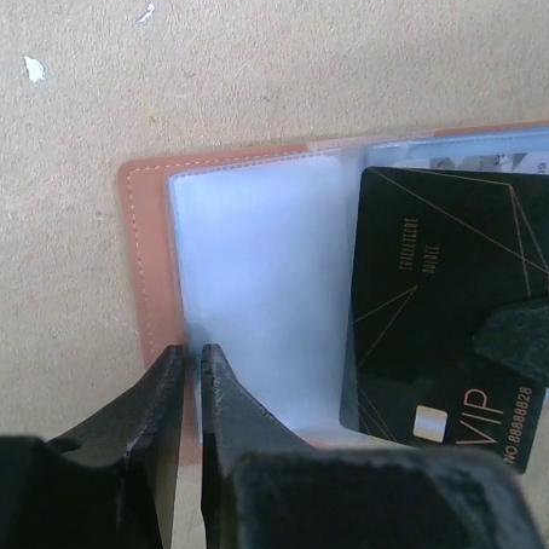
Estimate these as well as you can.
How far forward along the gripper's axis does the black card at (443, 284) sit relative to the gripper's fingertips? Give it in m.
=> Approx. 0.006 m.
Looking at the image, how far left or right of the fingertips is the black card at (443, 284)? Give it in m.
=> 0.072 m to the right.
